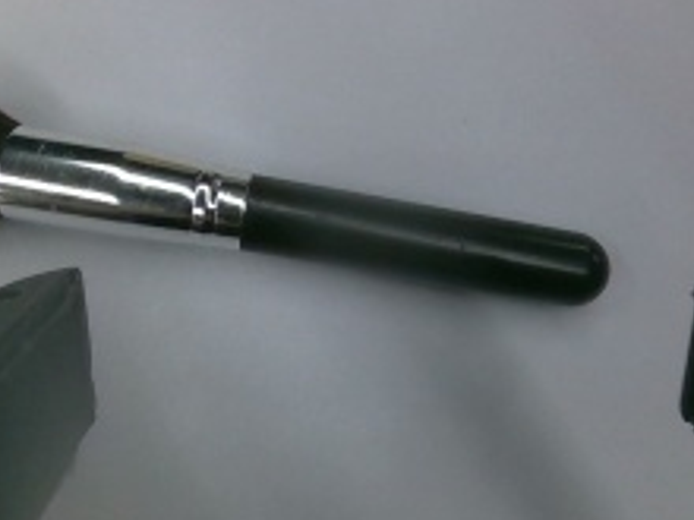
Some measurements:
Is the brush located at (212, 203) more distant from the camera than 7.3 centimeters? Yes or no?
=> yes
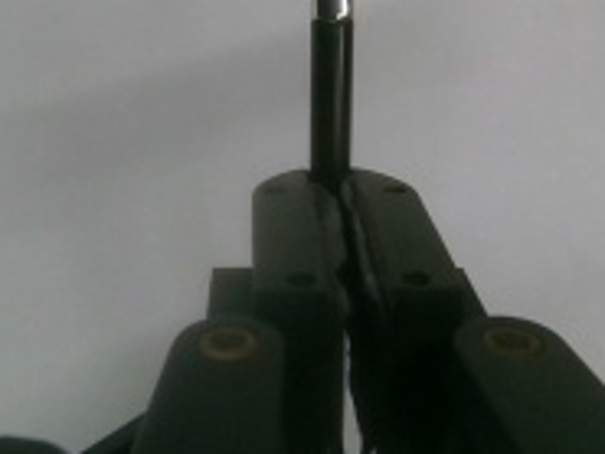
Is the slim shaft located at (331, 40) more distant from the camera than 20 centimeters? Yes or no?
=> no
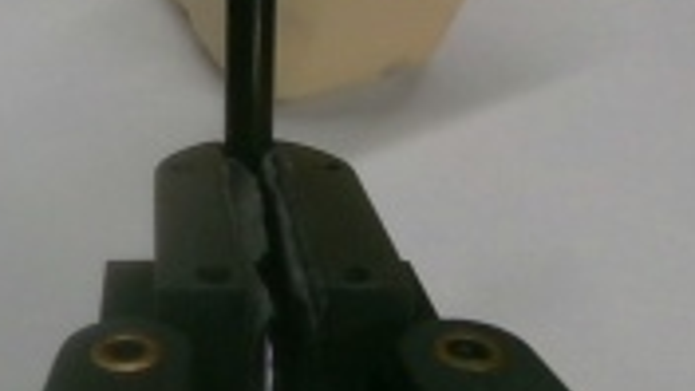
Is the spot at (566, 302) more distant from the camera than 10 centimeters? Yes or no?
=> yes
